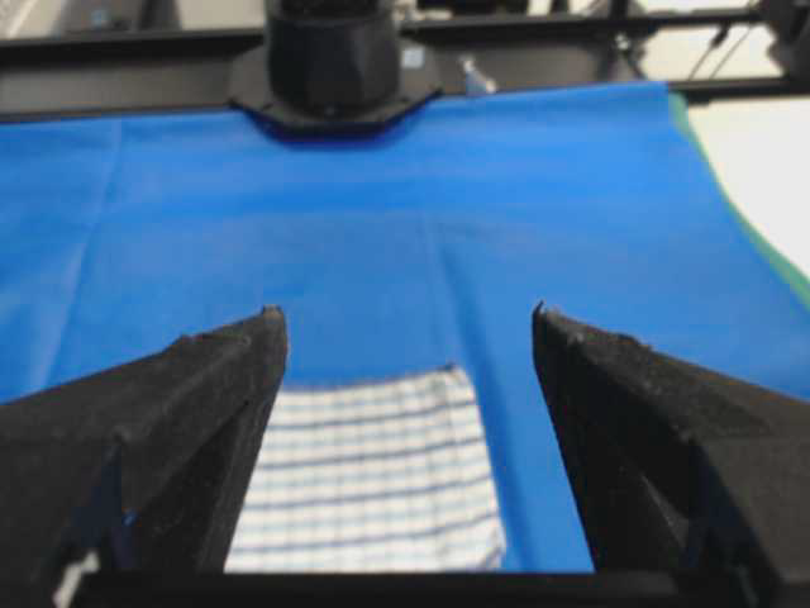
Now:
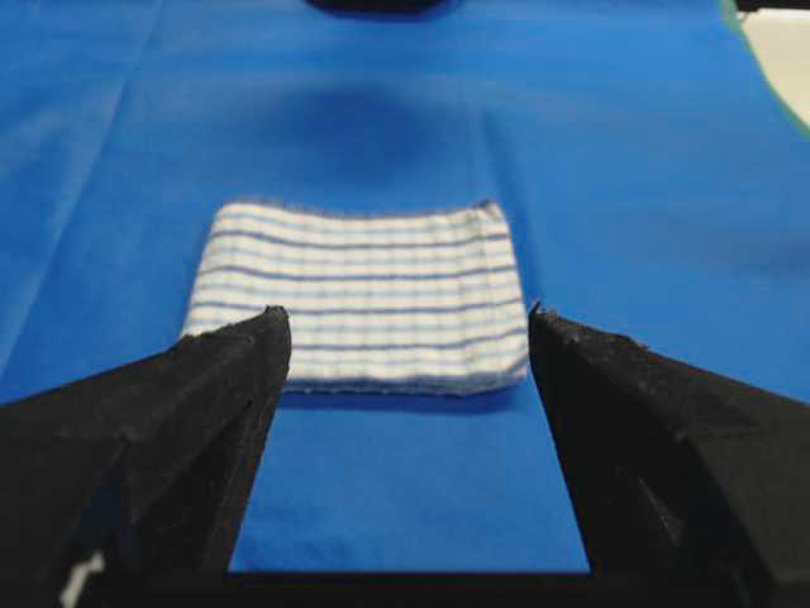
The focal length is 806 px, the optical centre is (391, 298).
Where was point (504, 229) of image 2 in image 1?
[470, 395]
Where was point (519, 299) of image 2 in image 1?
[488, 476]
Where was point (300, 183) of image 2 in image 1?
hidden
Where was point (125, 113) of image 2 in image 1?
[89, 278]
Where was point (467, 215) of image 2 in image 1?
[433, 380]
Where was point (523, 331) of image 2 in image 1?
[493, 514]
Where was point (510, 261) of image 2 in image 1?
[478, 431]
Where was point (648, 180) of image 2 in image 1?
[610, 317]
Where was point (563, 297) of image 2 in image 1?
[532, 463]
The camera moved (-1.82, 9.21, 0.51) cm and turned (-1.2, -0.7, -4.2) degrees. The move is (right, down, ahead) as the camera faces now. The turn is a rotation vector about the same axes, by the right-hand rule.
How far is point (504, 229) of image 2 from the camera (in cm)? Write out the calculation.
In image 1: (470, 395)
Lens distortion: small
With the camera's turn undone = (470, 395) rotated by (1.2, 0.7, 4.2) degrees = (473, 384)
Shift in y = 384 − 229 = 155 px
Pixels from centre = 384 − 298 = 86 px
Depth = (focal length × move down − pixels from centre × move ahead) / shift = (806 × 9.21 − 86 × 0.51) / 155 = (7423.26 − 43.86) / 155 = 7379.4 / 155 = 47.6 cm
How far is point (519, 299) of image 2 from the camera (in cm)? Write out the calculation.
In image 1: (488, 476)
Lens distortion: small
With the camera's turn undone = (488, 476) rotated by (1.2, 0.7, 4.2) degrees = (485, 466)
Shift in y = 466 − 299 = 167 px
Pixels from centre = 466 − 298 = 168 px
Depth = (focal length × move down − pixels from centre × move ahead) / shift = (806 × 9.21 − 168 × 0.51) / 167 = (7423.26 − 85.68) / 167 = 7337.58 / 167 = 43.9 cm
